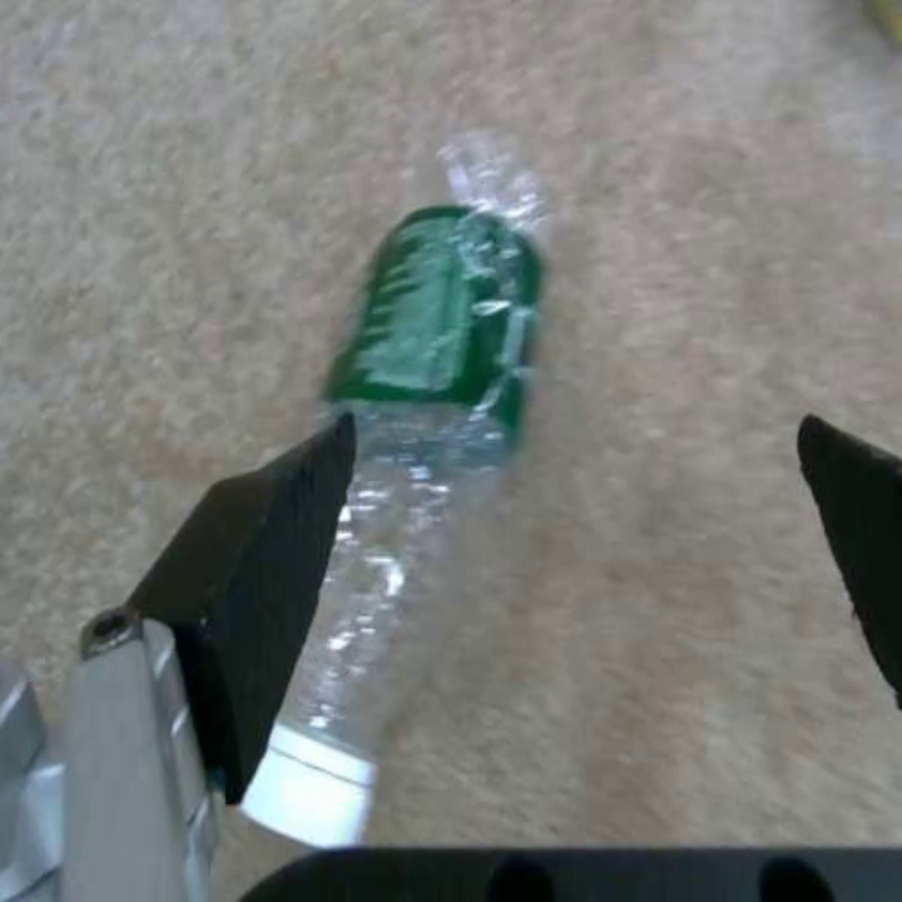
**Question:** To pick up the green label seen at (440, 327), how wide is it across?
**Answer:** 61 millimeters.

